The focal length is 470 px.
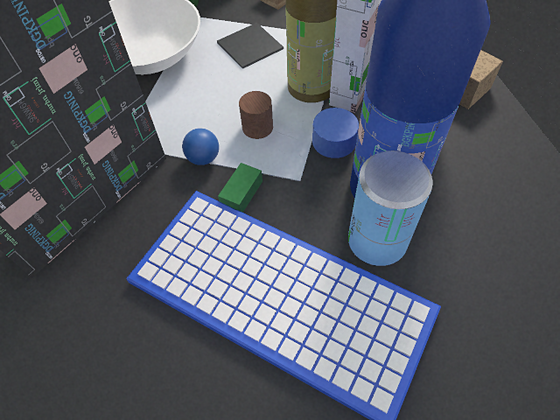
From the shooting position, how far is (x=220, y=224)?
53.2 cm

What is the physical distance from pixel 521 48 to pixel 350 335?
2.01 metres

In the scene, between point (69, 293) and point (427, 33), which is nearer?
point (427, 33)

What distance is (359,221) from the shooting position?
1.529ft

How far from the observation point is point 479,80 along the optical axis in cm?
59.6

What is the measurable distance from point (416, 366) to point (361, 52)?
0.35m

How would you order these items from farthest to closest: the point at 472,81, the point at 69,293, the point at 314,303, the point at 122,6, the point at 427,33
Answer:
the point at 122,6, the point at 472,81, the point at 69,293, the point at 314,303, the point at 427,33

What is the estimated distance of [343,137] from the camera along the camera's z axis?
57.1 centimetres

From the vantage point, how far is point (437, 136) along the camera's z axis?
0.44 m

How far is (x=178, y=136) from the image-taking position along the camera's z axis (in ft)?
2.04

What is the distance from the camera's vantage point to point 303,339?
1.496 ft

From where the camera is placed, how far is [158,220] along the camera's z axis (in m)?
0.55

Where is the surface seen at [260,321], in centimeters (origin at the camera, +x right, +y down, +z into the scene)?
(-2.0, 11.1, 47.0)

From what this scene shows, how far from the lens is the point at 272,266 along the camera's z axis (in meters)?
0.50

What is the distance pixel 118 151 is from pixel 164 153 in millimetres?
76

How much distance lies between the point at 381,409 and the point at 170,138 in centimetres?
41.1

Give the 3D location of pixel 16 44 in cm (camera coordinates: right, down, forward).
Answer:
(-20.7, -13.0, 37.0)

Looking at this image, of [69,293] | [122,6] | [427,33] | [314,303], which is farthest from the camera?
[122,6]

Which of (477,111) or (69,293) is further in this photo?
(477,111)

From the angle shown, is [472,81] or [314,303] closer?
[314,303]

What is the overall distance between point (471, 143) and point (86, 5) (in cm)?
46.5

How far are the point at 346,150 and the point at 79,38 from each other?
1.048ft

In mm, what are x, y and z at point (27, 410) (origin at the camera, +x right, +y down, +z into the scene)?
(-238, 189, 444)
